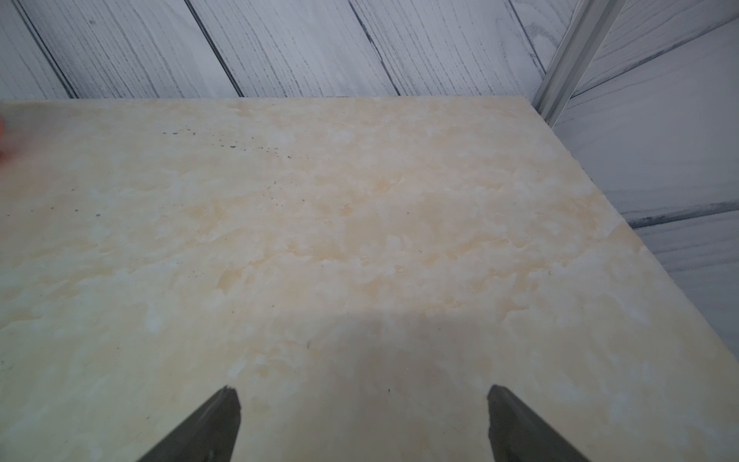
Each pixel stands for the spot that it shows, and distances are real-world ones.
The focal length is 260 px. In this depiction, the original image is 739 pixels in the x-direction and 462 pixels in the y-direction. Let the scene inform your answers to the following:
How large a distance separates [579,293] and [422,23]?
0.34 metres

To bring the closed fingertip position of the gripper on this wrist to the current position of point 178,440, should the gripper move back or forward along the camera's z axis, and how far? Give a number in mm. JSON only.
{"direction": "back", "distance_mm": 27}

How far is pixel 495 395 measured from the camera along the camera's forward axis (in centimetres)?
8.8

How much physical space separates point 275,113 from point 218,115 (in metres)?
0.06

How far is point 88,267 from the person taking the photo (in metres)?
0.20

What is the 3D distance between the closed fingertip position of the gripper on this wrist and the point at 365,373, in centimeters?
7.7

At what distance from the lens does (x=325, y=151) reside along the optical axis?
27.8 cm

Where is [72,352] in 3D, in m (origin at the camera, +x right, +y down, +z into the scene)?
(-0.188, 0.063, 0.165)

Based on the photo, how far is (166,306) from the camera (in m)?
0.18

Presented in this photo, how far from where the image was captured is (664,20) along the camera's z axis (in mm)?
254

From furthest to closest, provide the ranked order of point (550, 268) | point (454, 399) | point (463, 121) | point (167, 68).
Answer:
point (167, 68) > point (463, 121) > point (550, 268) > point (454, 399)

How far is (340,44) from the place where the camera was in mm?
337

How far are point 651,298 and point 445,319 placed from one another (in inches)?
6.74

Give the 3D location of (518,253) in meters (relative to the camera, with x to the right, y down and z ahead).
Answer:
(0.131, 0.006, 0.220)

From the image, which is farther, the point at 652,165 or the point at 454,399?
the point at 652,165

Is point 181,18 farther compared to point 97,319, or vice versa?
point 181,18

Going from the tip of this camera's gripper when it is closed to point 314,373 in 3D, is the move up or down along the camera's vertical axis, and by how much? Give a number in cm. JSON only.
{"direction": "down", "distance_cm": 2.6}

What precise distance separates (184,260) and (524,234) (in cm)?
28.6

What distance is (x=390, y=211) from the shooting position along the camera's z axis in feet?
0.78

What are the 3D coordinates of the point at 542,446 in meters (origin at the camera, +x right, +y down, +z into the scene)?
(0.045, 0.047, 0.065)

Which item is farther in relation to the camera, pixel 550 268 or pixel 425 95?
pixel 425 95

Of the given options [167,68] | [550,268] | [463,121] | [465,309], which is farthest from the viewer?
[167,68]

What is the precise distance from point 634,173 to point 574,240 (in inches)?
5.45

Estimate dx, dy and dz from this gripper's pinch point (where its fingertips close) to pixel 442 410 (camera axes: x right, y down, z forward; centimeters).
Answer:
(4.7, 4.4, 6.3)

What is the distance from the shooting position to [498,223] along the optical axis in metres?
0.24

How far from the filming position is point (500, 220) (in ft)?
0.78

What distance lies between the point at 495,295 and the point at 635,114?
0.880ft
